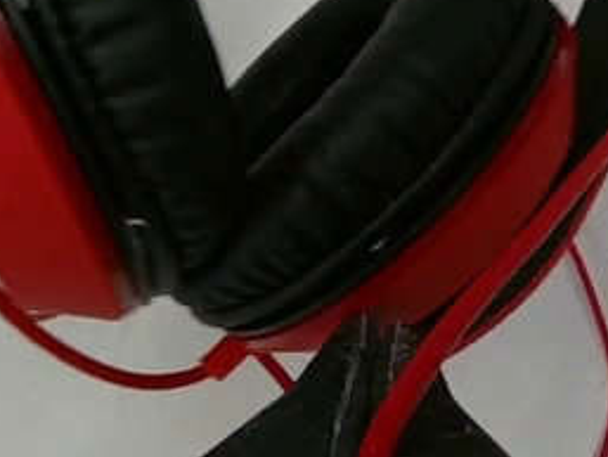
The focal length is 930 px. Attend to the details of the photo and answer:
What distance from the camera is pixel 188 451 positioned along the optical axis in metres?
0.34

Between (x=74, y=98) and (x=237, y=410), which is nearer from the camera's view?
(x=74, y=98)

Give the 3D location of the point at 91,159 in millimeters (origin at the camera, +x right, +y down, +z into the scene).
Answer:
(-27, -9, 124)

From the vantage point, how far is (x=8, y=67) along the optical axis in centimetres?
11.6

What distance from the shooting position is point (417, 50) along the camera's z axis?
0.14 m

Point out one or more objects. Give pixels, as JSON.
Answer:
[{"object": "thin red cable", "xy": [509, 264]}]

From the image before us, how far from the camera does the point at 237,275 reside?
13.8cm

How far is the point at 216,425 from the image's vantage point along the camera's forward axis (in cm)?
33.4

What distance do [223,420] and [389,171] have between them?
21.6cm

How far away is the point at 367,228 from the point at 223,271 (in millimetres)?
22

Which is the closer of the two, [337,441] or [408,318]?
[337,441]

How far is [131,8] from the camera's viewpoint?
11.7 centimetres

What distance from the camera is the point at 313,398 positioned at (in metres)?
0.11

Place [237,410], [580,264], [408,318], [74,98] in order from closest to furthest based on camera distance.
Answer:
[74,98] → [408,318] → [580,264] → [237,410]

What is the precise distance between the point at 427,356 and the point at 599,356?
0.20 m

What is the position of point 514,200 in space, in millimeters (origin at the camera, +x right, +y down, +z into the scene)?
(34, -5, 146)

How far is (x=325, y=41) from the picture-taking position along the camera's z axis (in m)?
0.17
